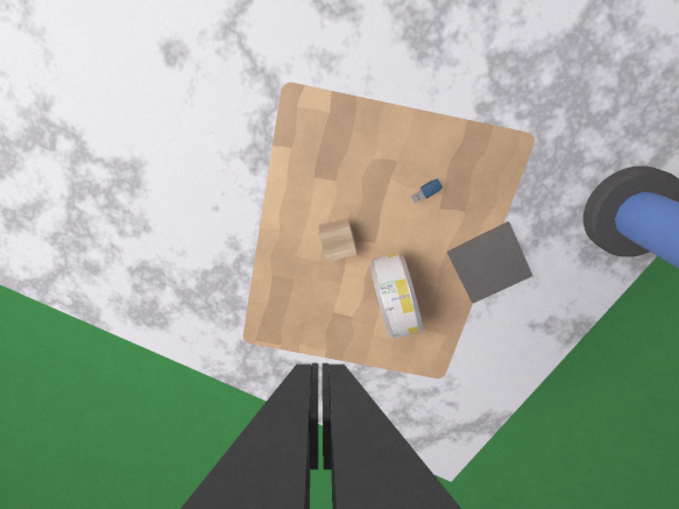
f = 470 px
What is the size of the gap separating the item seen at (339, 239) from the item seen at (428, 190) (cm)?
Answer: 6.7 centimetres.
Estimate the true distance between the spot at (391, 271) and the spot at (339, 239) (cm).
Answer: 6.3 centimetres.
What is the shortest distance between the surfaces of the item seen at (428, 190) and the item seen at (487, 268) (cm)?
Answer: 6.6 centimetres.
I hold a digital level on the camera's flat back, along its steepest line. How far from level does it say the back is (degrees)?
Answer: 21 degrees.
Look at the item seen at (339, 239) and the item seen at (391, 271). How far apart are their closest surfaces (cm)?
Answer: 1.6 centimetres.
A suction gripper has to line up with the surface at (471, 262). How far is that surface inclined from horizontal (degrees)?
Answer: 0 degrees.
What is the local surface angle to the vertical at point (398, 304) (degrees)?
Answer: 75 degrees.
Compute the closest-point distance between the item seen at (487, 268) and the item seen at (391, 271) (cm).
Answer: 4.7 centimetres.
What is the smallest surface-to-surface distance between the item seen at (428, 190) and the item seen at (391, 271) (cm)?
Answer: 5.3 centimetres.
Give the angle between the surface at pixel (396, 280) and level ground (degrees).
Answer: 47 degrees.
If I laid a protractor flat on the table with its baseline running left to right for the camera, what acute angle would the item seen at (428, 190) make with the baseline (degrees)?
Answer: 32 degrees.
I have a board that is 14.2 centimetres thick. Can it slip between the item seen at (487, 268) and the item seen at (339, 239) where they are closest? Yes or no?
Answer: No.
